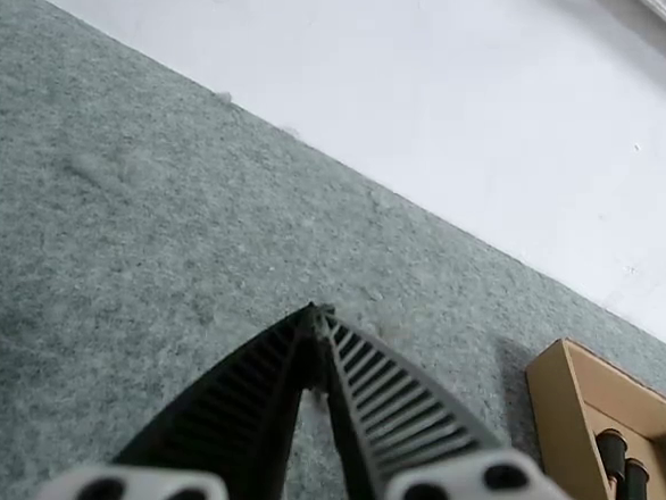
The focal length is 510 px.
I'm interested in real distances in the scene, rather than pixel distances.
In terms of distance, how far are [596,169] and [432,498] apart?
47.3 centimetres

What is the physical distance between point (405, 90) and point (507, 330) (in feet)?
0.712

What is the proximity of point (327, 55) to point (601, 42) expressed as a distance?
0.216 m

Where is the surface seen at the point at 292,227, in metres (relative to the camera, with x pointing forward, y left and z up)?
(0.360, 0.028, 0.016)

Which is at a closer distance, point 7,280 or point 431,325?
point 7,280

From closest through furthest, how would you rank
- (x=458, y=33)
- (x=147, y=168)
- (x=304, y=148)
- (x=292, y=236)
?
(x=147, y=168) → (x=292, y=236) → (x=458, y=33) → (x=304, y=148)

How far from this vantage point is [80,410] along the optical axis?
20.0 cm

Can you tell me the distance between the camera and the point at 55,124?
0.304 m

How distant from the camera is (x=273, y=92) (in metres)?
0.434

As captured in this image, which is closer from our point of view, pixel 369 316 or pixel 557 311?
pixel 369 316

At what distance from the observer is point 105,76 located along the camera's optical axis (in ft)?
1.194

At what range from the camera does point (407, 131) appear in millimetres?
453

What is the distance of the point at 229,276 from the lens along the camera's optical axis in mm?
293

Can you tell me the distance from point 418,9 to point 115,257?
0.288 metres

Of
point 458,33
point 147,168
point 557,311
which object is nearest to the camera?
point 147,168

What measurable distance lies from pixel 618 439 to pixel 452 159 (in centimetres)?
25.9

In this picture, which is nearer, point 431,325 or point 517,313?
point 431,325

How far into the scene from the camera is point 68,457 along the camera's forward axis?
0.615 ft

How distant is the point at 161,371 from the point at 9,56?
23.6 cm

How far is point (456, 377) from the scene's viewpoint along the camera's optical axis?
341 mm

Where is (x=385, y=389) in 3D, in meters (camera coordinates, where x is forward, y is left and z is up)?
(0.101, -0.010, -0.027)

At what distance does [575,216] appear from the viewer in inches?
19.86

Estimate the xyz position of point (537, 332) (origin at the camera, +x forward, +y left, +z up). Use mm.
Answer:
(448, -179, -72)
